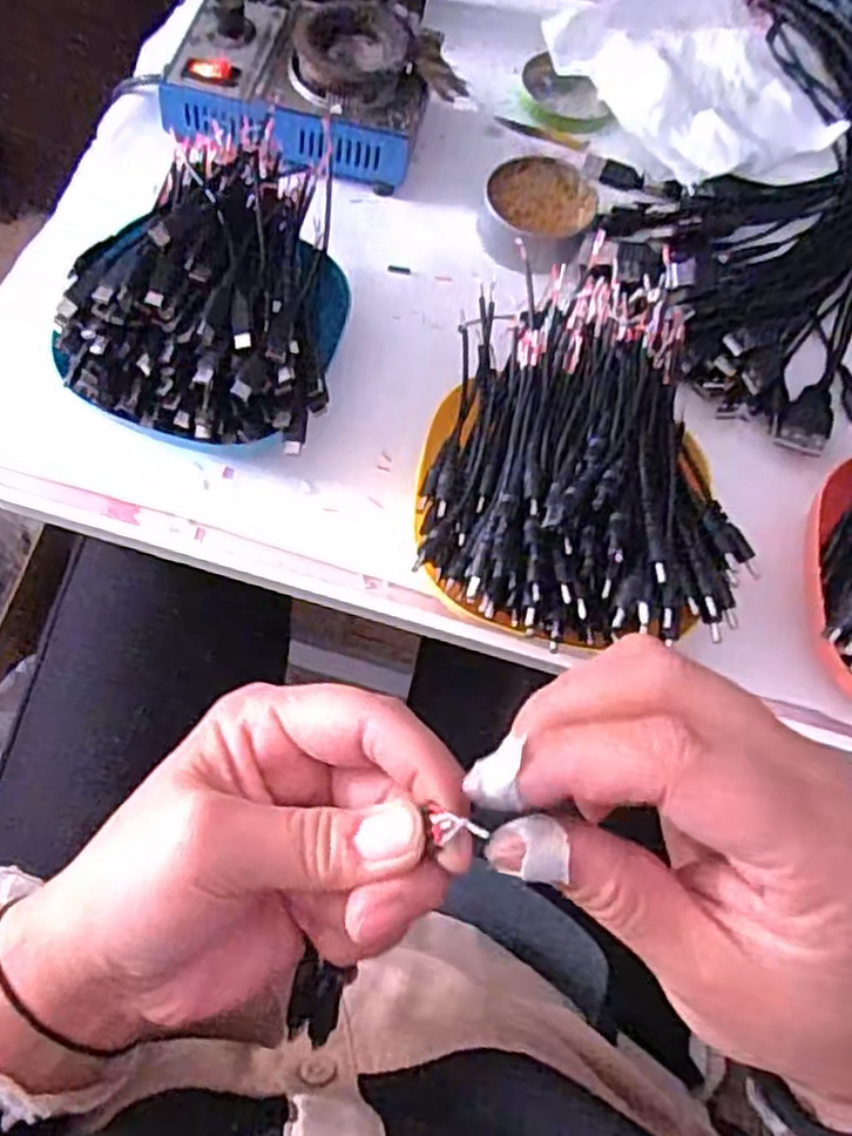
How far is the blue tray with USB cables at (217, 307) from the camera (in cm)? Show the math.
Endpoints: (204, 139), (204, 445)
Real span ≈ 15.7 cm
Span in the image = 445 - 139 = 306 px
Focal length ≈ 840 px
Distance = focal length × real span / span in the image = 840 × 15.7 / 306 = 43.1 cm
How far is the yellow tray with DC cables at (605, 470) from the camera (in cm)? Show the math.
Endpoints: (592, 240), (592, 650)
Real span ≈ 19.5 cm
Span in the image = 650 - 240 = 410 px
Distance = focal length × real span / span in the image = 840 × 19.5 / 410 = 40.0 cm
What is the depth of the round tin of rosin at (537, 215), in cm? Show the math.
Endpoints: (478, 213), (596, 213)
Real span ≈ 6.8 cm
Span in the image = 596 - 478 = 118 px
Distance = focal length × real span / span in the image = 840 × 6.8 / 118 = 48.4 cm
